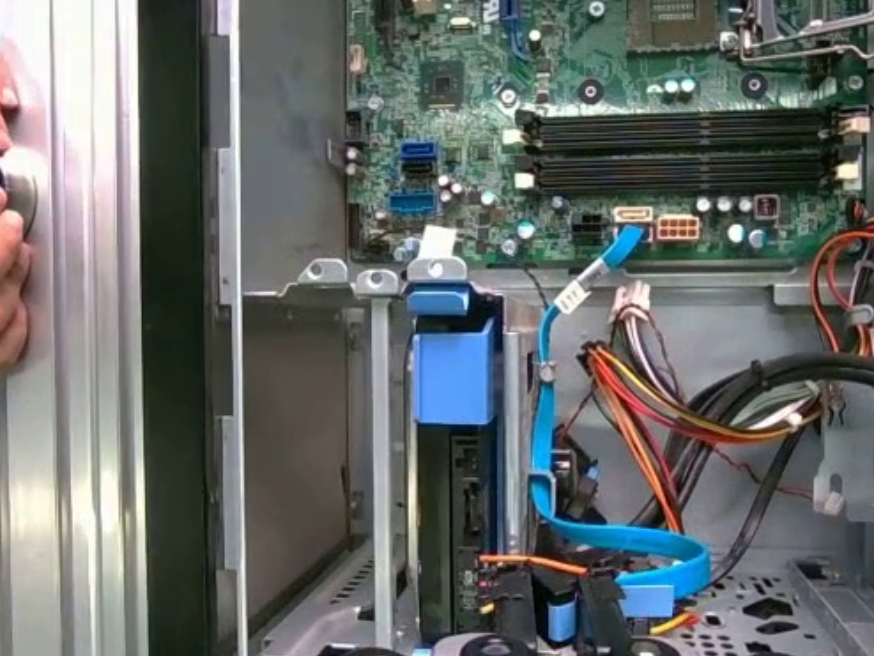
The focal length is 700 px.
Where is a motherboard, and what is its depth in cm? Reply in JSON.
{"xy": [559, 87], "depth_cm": 33.3}
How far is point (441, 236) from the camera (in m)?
0.293
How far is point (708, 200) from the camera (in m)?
0.315
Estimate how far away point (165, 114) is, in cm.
19.3
